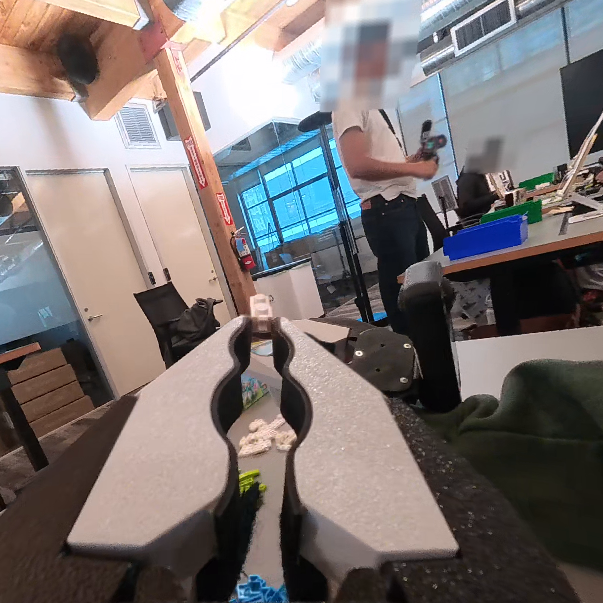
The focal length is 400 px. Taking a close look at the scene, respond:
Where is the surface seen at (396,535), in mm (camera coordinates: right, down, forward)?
(15, 39, 62)

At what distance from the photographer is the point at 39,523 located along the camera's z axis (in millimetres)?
57

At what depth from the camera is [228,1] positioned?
10.104 ft

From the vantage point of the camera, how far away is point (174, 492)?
0.07m

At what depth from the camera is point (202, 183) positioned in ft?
12.77

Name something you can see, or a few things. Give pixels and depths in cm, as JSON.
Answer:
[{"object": "dark green sleeve", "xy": [584, 457], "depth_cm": 23.6}, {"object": "small white brick", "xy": [260, 312], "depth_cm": 14.4}]

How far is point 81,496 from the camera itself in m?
0.06

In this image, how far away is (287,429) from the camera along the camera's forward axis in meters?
0.52

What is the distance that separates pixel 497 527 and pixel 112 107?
520.5cm

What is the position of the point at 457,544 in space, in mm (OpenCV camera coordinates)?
(25, 40, 62)

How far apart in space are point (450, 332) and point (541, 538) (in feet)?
0.45

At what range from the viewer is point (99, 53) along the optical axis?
4149 mm

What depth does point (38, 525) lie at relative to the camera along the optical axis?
57 mm

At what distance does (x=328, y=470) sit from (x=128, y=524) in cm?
3.7
